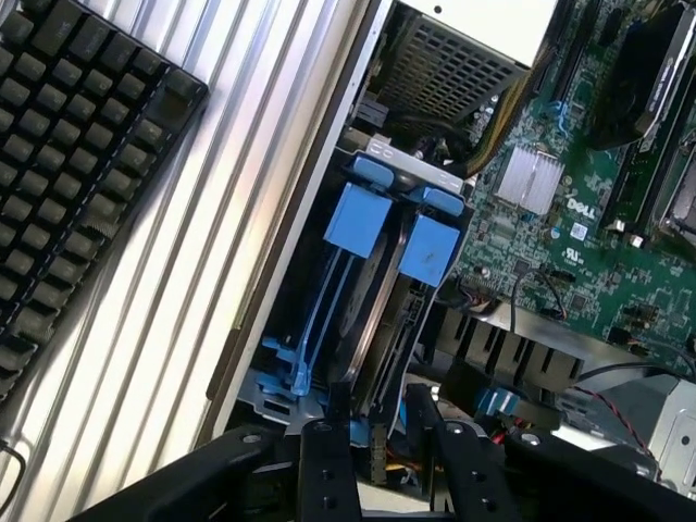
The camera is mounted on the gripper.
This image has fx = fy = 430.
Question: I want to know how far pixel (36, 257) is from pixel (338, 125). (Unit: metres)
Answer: I get 0.238 m.

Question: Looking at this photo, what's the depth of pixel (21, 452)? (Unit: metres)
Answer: Looks like 0.314 m.

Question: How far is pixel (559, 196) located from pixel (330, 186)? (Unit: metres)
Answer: Straight line: 0.238 m.

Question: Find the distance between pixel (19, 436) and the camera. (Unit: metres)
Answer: The camera is 0.314 m from pixel (19, 436).

